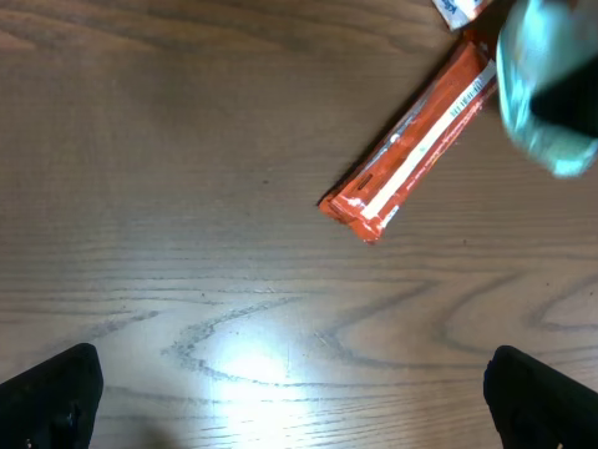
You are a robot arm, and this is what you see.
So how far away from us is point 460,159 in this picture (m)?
0.327
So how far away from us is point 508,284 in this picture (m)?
0.352
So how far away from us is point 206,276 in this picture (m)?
0.295
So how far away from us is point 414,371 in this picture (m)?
0.342
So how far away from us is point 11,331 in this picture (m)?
0.270
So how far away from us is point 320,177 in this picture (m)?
0.304
